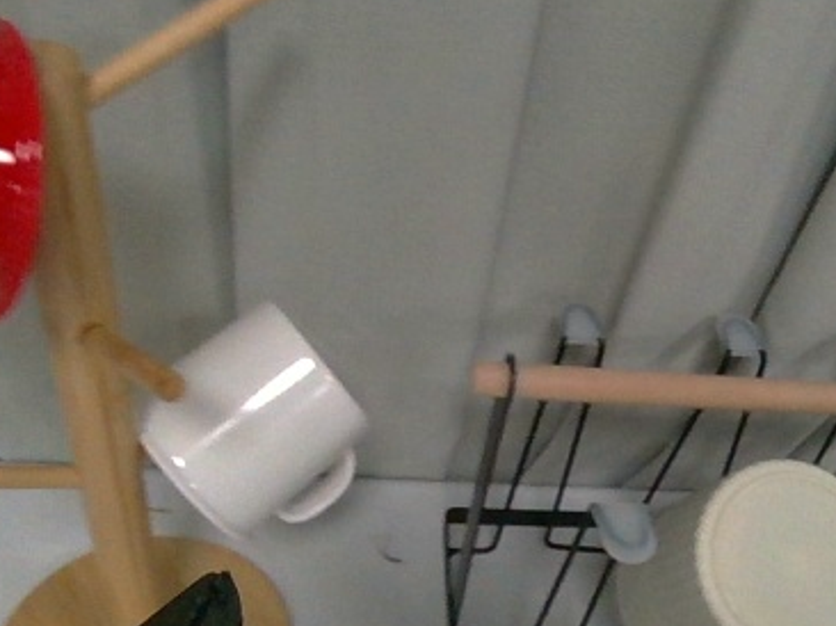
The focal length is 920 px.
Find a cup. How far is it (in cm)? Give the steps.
Position in the image: (256, 439)
Edge pixels: (183, 492), (329, 371)
Size in the image = √((329 - 183)² + (492 - 371)²) = 190 px
True size ≈ 6.5 cm
Depth = focal length × true size / size in the image = 920 × 6.5 / 190 = 31.5 cm
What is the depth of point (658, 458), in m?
0.476
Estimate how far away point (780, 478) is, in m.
0.332
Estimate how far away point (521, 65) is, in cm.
31.1
